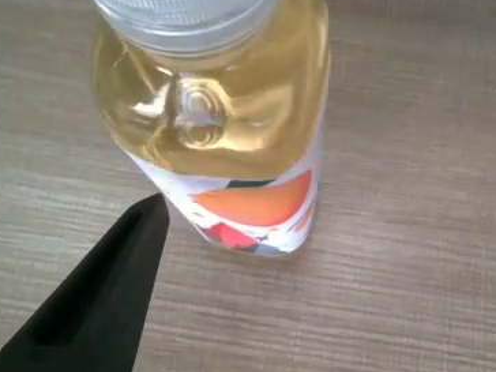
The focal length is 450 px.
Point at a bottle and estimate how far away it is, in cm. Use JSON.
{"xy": [211, 62], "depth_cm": 9.1}
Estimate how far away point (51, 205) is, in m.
0.251
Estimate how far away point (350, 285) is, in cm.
24.1
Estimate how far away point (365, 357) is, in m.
0.230
